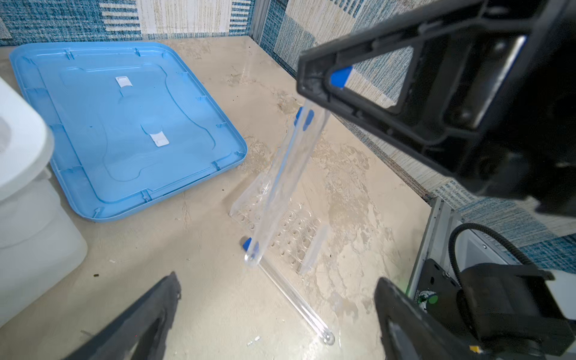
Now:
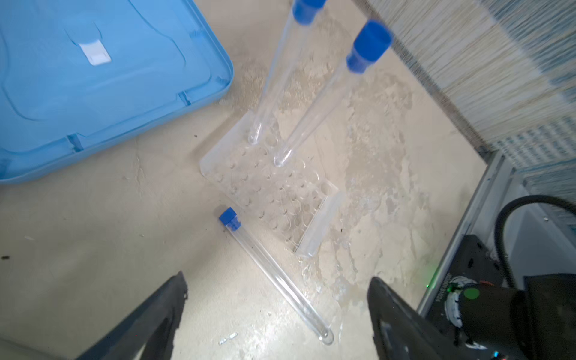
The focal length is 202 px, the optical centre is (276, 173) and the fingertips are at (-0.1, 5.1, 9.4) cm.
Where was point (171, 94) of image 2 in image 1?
[207, 163]
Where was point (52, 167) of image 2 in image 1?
[131, 212]
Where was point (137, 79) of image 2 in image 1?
[185, 154]
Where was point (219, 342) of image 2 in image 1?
[247, 343]
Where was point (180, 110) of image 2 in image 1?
[213, 173]
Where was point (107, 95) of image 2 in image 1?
[166, 165]
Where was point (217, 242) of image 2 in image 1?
[242, 264]
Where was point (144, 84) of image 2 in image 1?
[190, 157]
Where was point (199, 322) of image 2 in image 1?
[232, 328]
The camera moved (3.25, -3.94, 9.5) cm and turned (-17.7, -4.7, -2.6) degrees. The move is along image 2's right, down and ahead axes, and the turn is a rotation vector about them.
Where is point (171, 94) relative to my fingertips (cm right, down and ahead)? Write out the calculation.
Same point in image 1: (207, 163)
Lens distortion: small
Corrected for the turn = (207, 163) rotated by (17.7, 4.7, 2.6) degrees = (223, 95)
Shift in x = 223 - 171 = 52 px
Pixels from centre = 223 - 276 = -53 px
Depth = (focal length * move right - pixels from centre * move ahead) / shift = (202 * 3.25 - (-53) * 9.5) / 52 = (656.5 - (-503.5)) / 52 = 1160 / 52 = 22.3 cm
Right of the camera ≈ -11.5 cm
Down from the camera ≈ -8.2 cm
From the fingertips = (right, down, depth) - fingertips = (-11.5, -8.2, 22.3) - (-0.1, 5.1, 9.4) = (-11.4, -13.3, 12.9) cm
Between the fingers? no
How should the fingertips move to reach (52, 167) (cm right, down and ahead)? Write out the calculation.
Same point in image 1: (131, 212)
Lens distortion: small
Corrected for the turn = (131, 212) rotated by (17.7, 4.7, 2.6) degrees = (155, 143)
Shift in x = 155 - 52 = 103 px
Pixels from centre = 155 - 276 = -121 px
Depth = (focal length * move right - pixels from centre * move ahead) / shift = (202 * 3.25 - (-121) * 9.5) / 103 = (656.5 - (-1149.5)) / 103 = 1806 / 103 = 17.5 cm
Right of the camera = (x - centre x) * depth / focal length = (52 - 276) * 17.5 / 202 = -19.4 cm
Down from the camera = (y - centre y) * depth / focal length = (167 - 173) * 17.5 / 202 = -0.5 cm
From the fingertips = (right, down, depth) - fingertips = (-19.4, -0.5, 17.5) - (-0.1, 5.1, 9.4) = (-19.3, -5.6, 8.1) cm
Between the fingers? no
